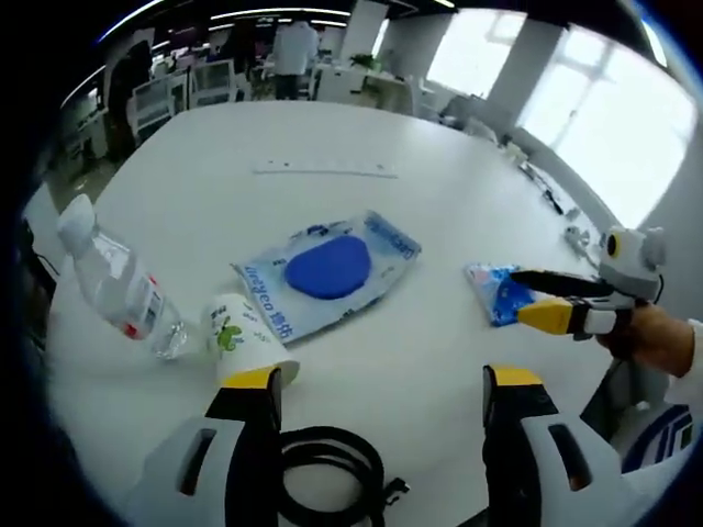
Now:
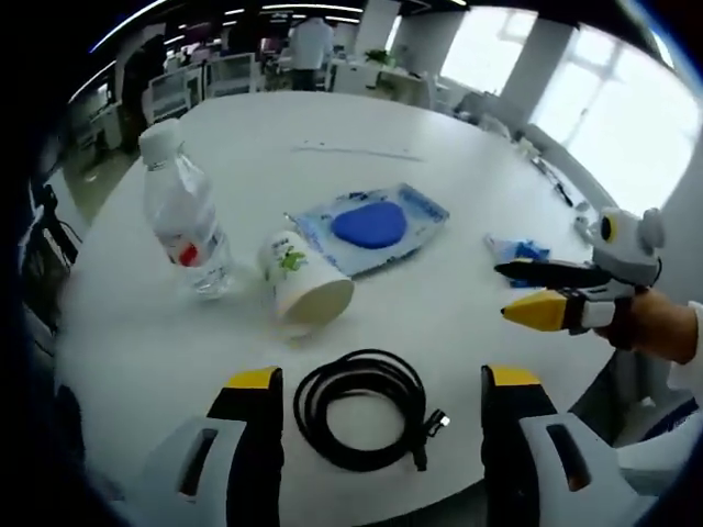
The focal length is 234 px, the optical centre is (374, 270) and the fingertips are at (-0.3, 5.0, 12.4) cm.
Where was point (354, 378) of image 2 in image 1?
[312, 447]
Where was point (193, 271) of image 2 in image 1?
[141, 342]
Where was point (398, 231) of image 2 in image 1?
[360, 274]
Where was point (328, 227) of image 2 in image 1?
[282, 275]
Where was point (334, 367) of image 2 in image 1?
[290, 436]
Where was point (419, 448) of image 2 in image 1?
[377, 513]
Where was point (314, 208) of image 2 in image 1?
[265, 252]
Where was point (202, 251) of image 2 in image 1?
[141, 328]
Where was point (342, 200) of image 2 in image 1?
[298, 238]
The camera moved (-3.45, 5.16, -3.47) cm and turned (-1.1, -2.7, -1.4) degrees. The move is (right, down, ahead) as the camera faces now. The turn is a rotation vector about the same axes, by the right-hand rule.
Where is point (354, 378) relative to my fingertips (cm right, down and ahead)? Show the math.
Same point in image 1: (312, 447)
Lens distortion: too large to triangulate
Estimated depth: about 19.0 cm
Right of the camera: about -1.8 cm
Down from the camera: about 9.5 cm
From the fingertips = (right, down, depth) - fingertips = (-1.8, 9.5, 19.0) - (-0.3, 5.0, 12.4) = (-1.5, 4.5, 6.6) cm
Between the fingers? no
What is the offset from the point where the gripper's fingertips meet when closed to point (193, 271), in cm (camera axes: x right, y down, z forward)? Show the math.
Same point in image 1: (141, 342)
Lens distortion: too large to triangulate
Estimated depth: about 15.6 cm
Right of the camera: about -15.5 cm
Down from the camera: about 0.1 cm
From the fingertips = (right, down, depth) - fingertips = (-15.5, 0.1, 15.6) - (-0.3, 5.0, 12.4) = (-15.2, -4.9, 3.2) cm
Between the fingers? no
